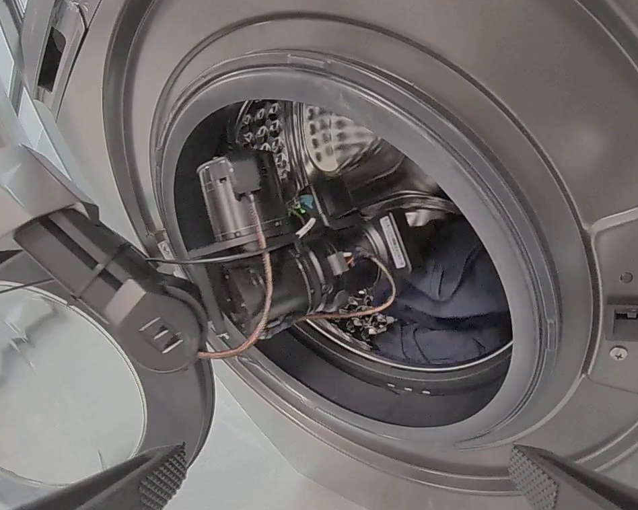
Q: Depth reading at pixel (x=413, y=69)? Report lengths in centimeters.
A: About 12.3 cm
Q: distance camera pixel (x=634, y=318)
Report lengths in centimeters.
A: About 11.3 cm
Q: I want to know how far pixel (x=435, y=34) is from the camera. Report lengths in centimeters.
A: About 11.0 cm
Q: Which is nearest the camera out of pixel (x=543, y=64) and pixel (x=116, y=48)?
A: Pixel (x=543, y=64)
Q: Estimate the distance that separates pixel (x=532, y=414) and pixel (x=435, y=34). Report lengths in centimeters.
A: About 20.8 cm
